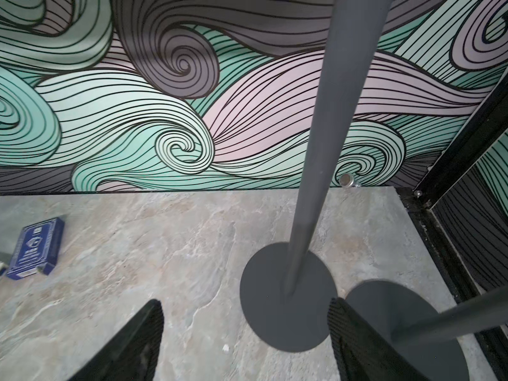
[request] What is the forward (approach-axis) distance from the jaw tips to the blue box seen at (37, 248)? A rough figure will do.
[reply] 22 cm.
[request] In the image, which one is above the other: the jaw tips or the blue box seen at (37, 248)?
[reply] The blue box seen at (37, 248).
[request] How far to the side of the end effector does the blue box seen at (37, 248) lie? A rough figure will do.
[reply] 35 cm to the left.
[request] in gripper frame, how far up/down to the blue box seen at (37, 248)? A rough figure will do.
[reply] 16 cm down.
